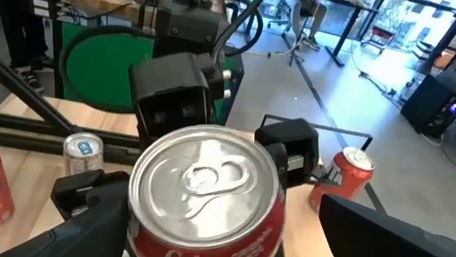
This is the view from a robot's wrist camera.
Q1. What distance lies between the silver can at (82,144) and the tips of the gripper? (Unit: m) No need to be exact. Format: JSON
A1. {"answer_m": 0.35}

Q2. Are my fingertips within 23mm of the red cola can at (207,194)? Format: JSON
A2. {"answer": true}

